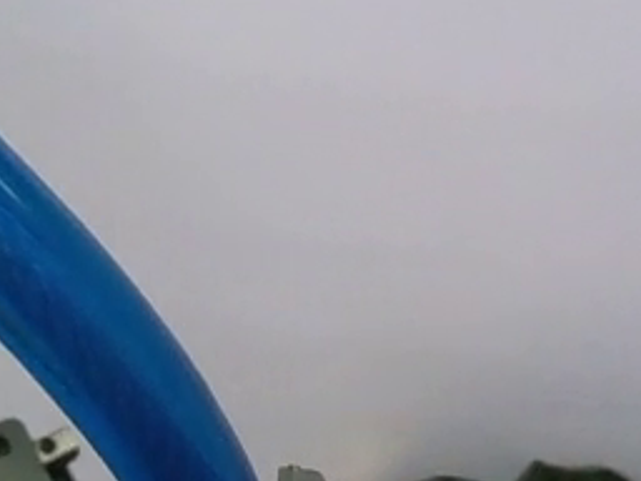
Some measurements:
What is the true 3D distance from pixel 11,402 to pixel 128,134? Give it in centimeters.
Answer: approx. 22 centimeters
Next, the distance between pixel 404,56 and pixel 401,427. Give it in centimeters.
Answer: approx. 25 centimeters
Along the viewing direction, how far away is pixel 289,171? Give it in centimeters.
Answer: approx. 66 centimeters
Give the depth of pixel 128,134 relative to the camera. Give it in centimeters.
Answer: approx. 67 centimeters
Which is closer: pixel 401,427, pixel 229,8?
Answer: pixel 229,8
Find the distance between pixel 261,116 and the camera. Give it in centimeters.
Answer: approx. 65 centimeters
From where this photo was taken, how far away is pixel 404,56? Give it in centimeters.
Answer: approx. 63 centimeters
